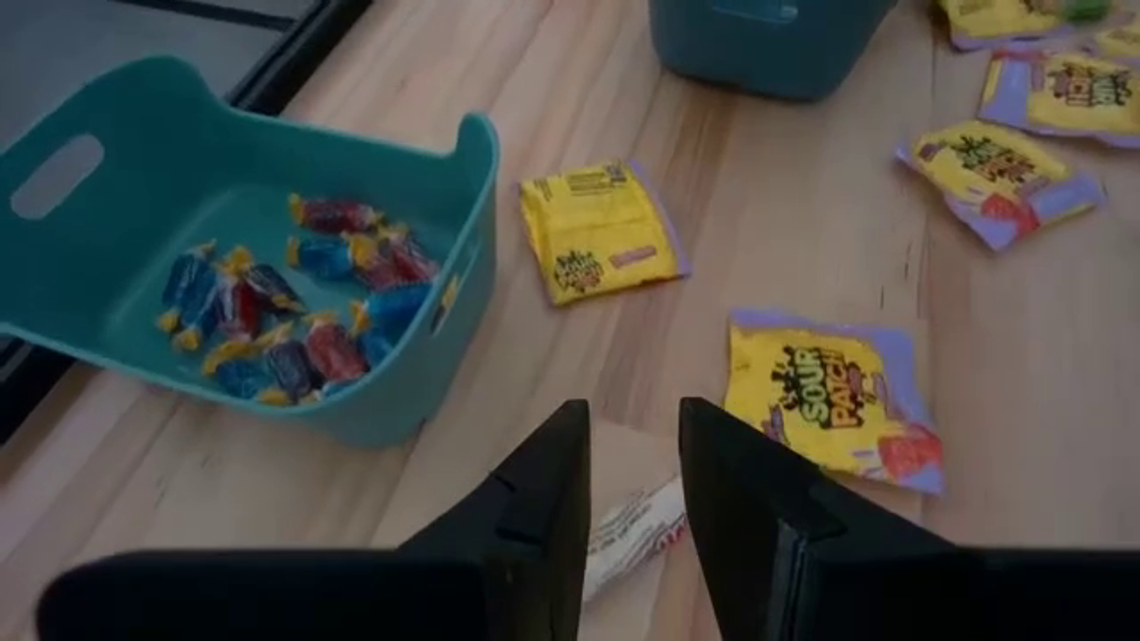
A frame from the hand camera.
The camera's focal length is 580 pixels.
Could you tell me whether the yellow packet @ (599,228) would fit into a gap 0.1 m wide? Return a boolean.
true

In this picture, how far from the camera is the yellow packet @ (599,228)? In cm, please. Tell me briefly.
The range from the camera to the yellow packet @ (599,228) is 29.2 cm.

